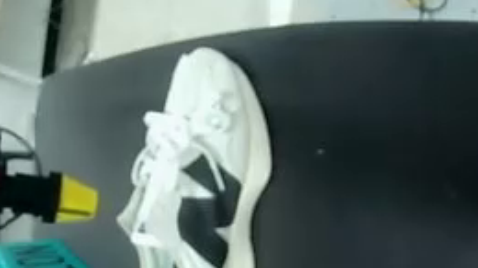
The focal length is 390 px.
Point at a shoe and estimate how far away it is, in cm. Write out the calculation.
Position in the image: (204, 160)
Edge pixels: (135, 188), (255, 204)
Size in pixels = sqrt((255 - 135)^2 + (204 - 188)^2) = 121 px
Actual size ≈ 11.3 cm
Distance = focal length * actual size / size in pixels = 390 * 11.3 / 121 = 36.4 cm
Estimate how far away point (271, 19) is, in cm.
128.6
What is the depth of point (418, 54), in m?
0.240
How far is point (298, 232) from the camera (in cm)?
33.8
